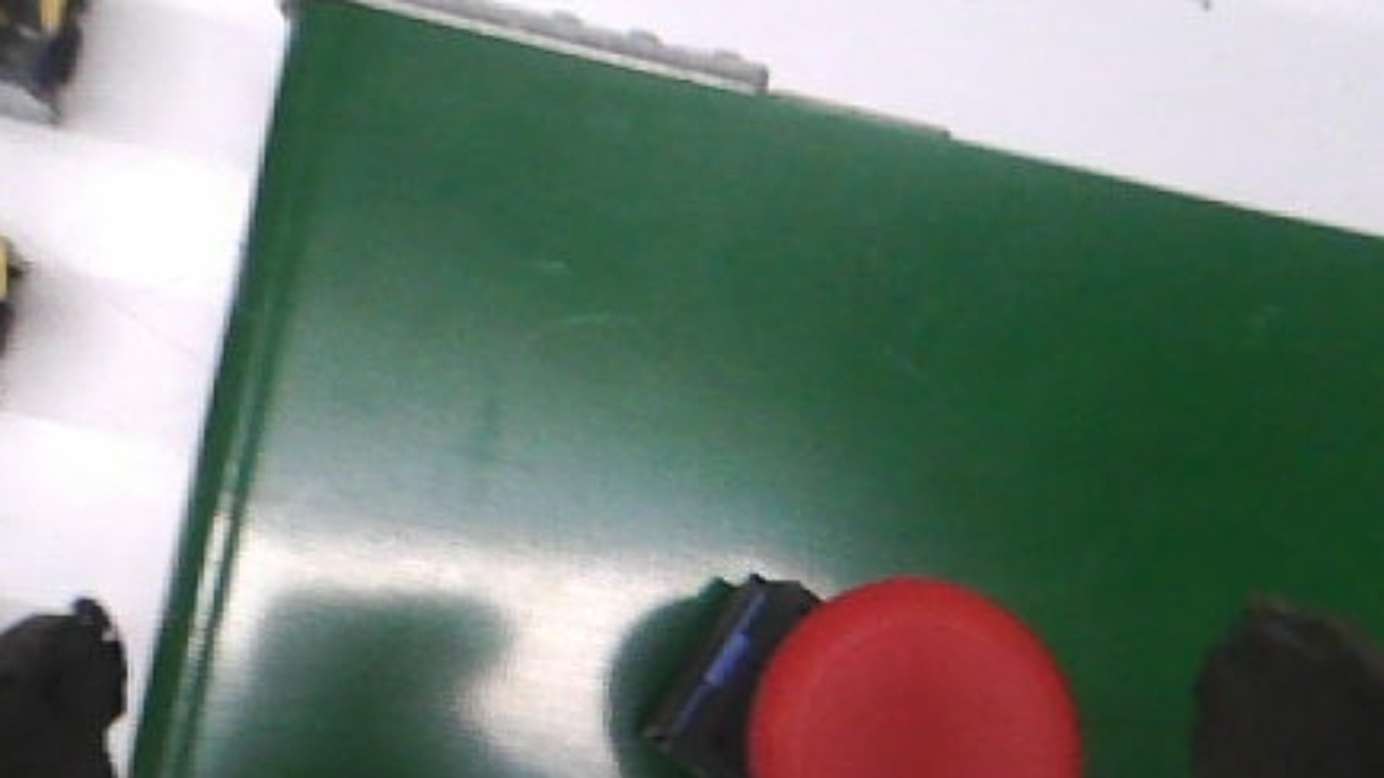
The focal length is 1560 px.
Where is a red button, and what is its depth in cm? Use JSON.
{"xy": [916, 747], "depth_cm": 18.0}
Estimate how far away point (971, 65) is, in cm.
34.2
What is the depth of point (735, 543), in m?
0.250
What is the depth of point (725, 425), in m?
0.252
